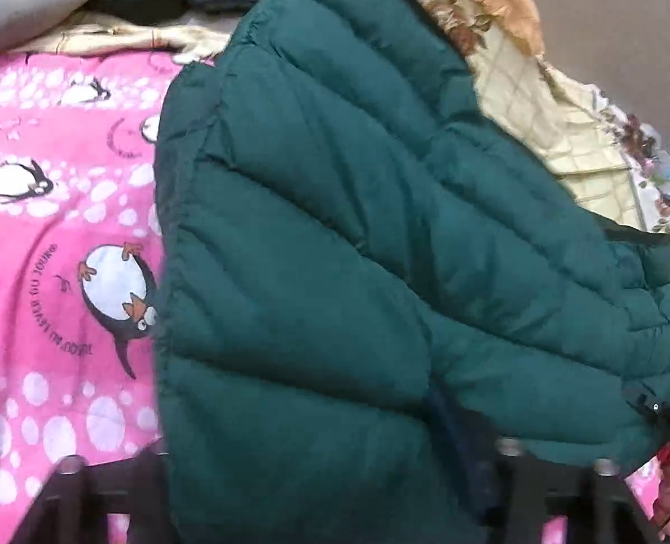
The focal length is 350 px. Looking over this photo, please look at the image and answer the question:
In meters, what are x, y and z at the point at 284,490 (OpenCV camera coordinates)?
(-0.013, 0.057, 0.077)

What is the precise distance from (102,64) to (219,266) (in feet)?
1.065

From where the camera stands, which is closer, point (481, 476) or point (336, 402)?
point (481, 476)

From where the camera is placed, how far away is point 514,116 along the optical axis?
0.770m

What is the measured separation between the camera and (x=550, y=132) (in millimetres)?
833

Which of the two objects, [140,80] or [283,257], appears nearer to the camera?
[283,257]

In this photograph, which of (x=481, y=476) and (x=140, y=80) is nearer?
(x=481, y=476)

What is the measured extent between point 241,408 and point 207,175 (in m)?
0.070

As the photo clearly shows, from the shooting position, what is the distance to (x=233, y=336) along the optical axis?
8.8 cm

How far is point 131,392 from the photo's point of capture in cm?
12.5

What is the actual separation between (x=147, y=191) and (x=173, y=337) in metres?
0.122

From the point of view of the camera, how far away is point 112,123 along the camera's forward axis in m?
0.203

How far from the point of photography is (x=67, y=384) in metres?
0.110

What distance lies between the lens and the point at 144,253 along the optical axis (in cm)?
14.4

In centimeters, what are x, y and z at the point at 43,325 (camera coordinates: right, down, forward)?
(-12.5, 2.0, 10.8)

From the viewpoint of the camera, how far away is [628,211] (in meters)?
0.706

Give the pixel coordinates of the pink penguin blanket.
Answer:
[20, 278]

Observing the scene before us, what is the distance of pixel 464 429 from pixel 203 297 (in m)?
0.078
